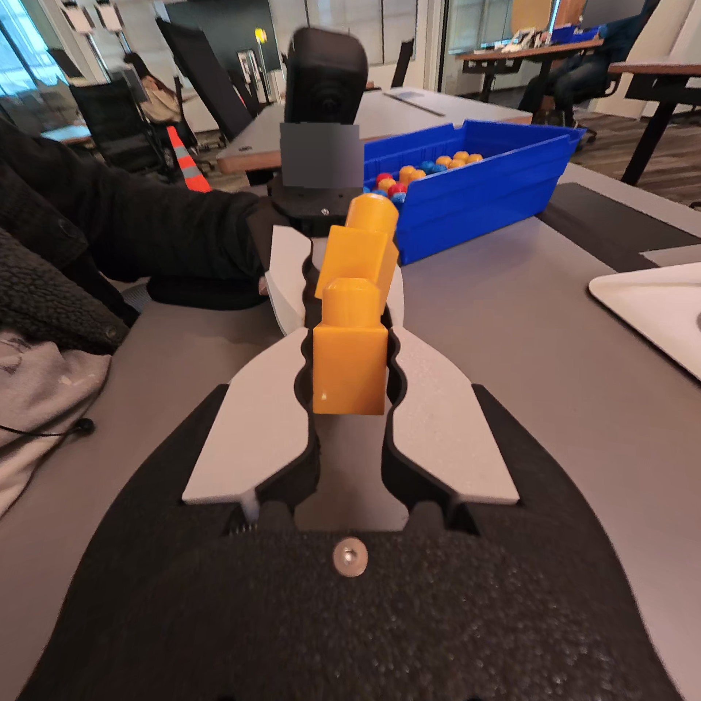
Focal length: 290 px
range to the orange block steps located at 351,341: 119 mm
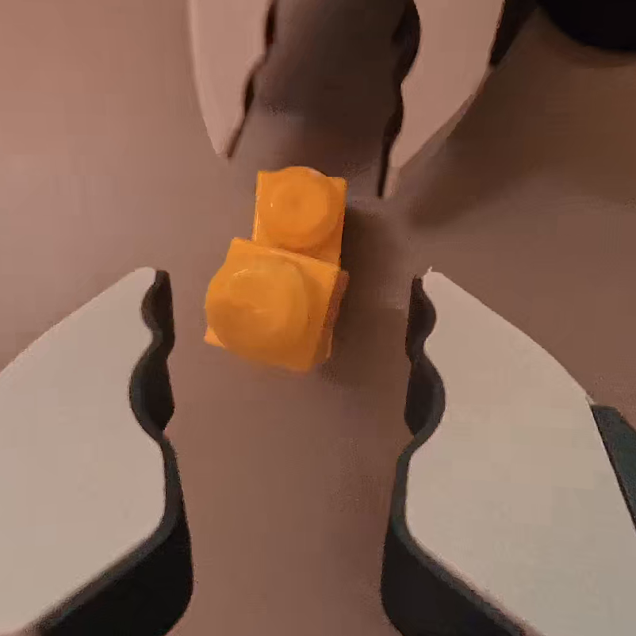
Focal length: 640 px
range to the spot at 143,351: 98 mm
